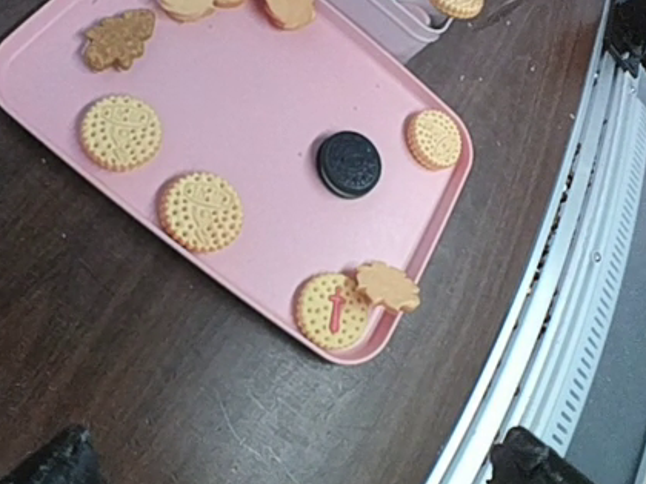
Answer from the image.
Q1. Am I, at my fingertips, closer than 20 centimeters to the pink tray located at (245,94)?
A: No B: Yes
A1. A

Q2. Which way and how far, horizontally and vertically, to line the fingers up with the round golden cookie located at (119,125)?
A: left: 10.5 centimeters, up: 0.4 centimeters B: right: 10.5 centimeters, up: 0.4 centimeters
A2. A

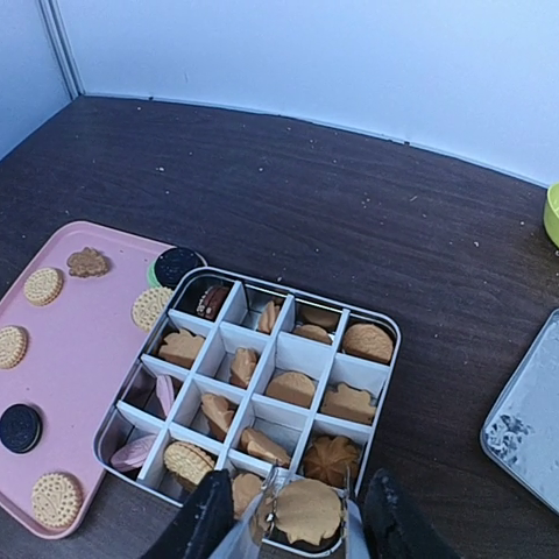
Q3. Am I, at my fingertips, closer than 8 centimeters to the tray located at (135,416)?
A: Yes B: No
A3. B

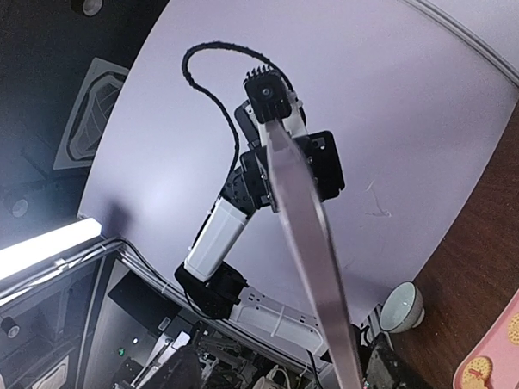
Q4. Am I, at my fingertips, closer than 60 centimeters to the golden cookie located at (478,367)?
A: Yes B: No
A4. A

